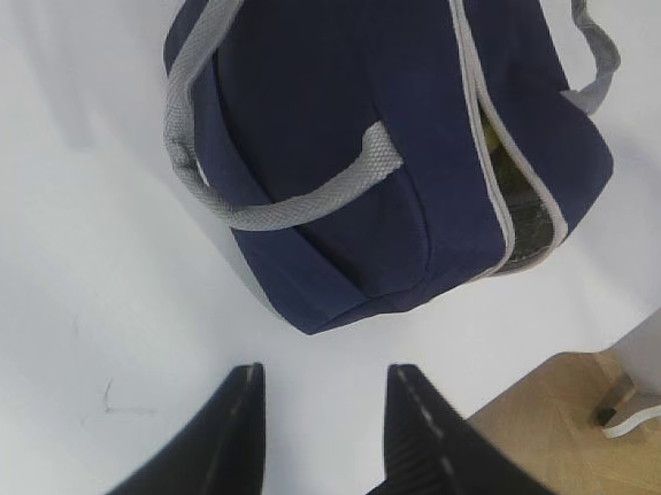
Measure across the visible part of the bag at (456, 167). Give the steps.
Real size ≈ 22.7 cm
Edges: (174, 167), (612, 167)
Size in pixels = 612 − 174 = 438 px
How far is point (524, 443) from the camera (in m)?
1.431
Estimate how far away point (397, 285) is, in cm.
27.0
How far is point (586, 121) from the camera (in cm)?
29.9
